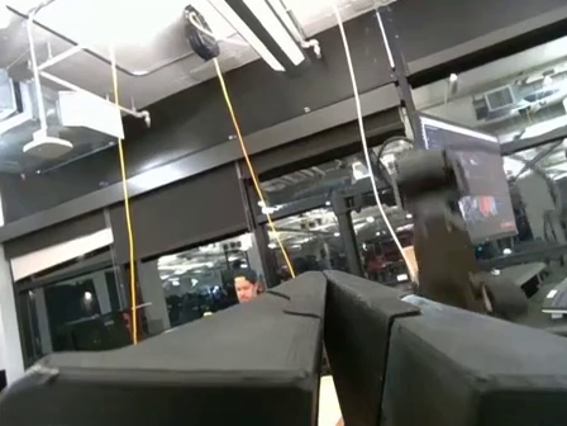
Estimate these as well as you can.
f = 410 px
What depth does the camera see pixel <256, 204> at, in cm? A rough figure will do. About 275 cm from the camera.
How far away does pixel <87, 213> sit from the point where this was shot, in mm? 3029 mm or so.
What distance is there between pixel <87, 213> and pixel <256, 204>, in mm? It's about 1296 mm.
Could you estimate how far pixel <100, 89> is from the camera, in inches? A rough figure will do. Close to 106 in.
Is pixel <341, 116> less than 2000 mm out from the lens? no
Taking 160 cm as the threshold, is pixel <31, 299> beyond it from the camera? yes
